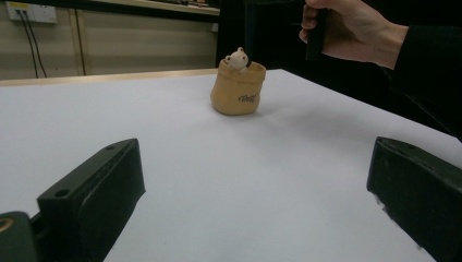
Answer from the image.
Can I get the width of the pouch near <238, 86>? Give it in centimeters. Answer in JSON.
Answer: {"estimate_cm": 7.1}
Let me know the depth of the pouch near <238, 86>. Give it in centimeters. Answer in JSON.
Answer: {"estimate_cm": 36.0}
